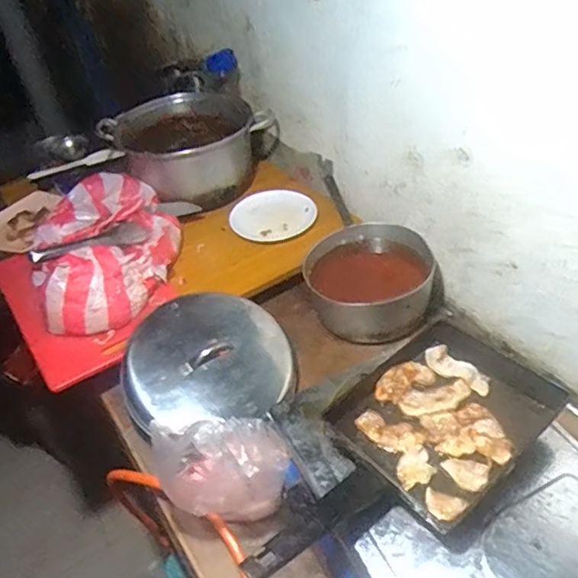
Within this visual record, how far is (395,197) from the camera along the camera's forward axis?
3.574ft

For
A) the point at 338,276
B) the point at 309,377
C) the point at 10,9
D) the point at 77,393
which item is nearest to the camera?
the point at 309,377

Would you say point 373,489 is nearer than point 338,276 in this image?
Yes

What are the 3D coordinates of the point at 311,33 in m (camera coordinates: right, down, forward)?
(0.043, -0.485, 1.076)

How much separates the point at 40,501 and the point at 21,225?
907mm

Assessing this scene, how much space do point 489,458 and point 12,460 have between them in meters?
1.686

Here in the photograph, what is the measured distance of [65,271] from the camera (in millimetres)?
983

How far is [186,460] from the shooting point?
2.732 feet

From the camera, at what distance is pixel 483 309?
1.001m

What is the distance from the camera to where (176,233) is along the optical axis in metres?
1.154

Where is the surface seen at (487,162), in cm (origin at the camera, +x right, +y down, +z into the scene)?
(29.9, -19.1, 85.2)

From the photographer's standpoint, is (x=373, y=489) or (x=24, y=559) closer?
(x=373, y=489)

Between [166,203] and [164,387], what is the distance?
47.9cm

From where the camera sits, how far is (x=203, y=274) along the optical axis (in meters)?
1.171

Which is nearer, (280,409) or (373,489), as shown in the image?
(373,489)

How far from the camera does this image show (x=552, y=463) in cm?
70.0

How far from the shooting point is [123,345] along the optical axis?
1.009 meters

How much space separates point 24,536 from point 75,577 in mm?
284

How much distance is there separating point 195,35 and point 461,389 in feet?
3.822

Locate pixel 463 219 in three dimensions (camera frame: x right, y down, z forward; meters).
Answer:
(0.290, -0.116, 0.944)

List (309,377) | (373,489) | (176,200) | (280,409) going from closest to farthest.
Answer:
(373,489)
(280,409)
(309,377)
(176,200)

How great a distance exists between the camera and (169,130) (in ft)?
4.639

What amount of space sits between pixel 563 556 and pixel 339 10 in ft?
2.871
